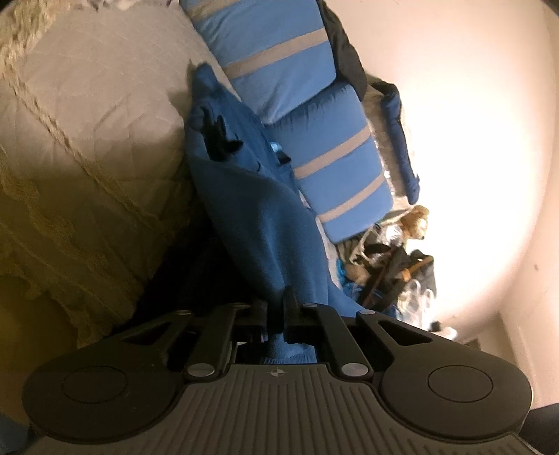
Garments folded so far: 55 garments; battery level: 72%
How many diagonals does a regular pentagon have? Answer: A regular pentagon has five diagonals.
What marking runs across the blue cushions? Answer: A wide beige or grey stripe.
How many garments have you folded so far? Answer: 55 garments.
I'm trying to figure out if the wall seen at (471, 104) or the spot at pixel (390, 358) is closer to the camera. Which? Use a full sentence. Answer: Looking at the wall seen at (471, 104) and the spot at pixel (390, 358), the camera sits closer to the spot at pixel (390, 358).
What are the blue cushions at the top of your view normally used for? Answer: They are normally used for leaning or resting against comfortably.
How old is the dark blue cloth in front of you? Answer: I can't tell from the photo.
